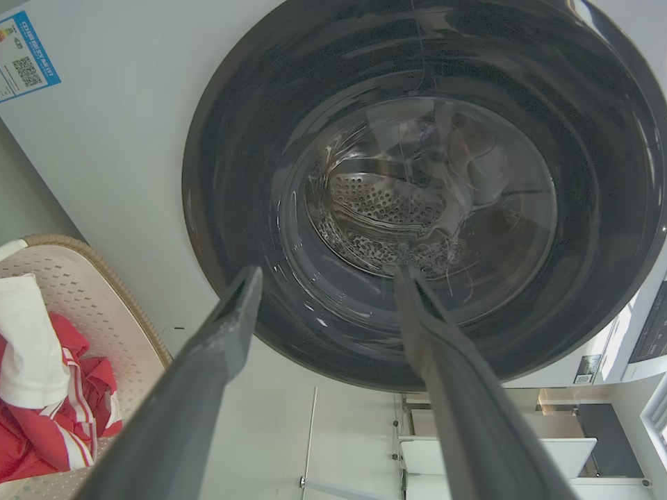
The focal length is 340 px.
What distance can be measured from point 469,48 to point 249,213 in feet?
0.86

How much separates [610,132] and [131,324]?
561 millimetres

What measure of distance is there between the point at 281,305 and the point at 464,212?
0.852ft

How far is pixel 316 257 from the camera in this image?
454 mm

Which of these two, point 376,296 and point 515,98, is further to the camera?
point 376,296

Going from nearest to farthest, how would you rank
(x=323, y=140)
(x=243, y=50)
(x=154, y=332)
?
(x=243, y=50) < (x=323, y=140) < (x=154, y=332)

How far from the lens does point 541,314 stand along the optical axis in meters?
0.40

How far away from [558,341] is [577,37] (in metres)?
0.32

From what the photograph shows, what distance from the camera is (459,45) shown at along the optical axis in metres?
0.27

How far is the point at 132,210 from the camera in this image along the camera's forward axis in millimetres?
427

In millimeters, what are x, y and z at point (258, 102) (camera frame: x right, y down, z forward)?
(-69, -136, 315)

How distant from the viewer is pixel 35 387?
32.0cm

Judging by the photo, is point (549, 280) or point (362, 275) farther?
point (362, 275)

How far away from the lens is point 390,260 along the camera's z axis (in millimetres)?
467

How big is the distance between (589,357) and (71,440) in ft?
2.21

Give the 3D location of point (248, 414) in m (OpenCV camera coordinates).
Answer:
(-0.241, 0.466, 0.935)

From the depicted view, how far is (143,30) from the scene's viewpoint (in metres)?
0.31

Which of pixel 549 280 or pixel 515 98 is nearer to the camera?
pixel 515 98

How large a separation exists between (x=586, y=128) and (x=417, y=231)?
0.20m

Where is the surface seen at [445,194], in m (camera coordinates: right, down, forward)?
(0.129, -0.064, 0.398)

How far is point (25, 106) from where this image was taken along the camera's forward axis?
14.44 inches

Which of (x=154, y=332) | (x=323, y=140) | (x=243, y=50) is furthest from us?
(x=154, y=332)

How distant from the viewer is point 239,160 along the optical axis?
35.0 cm
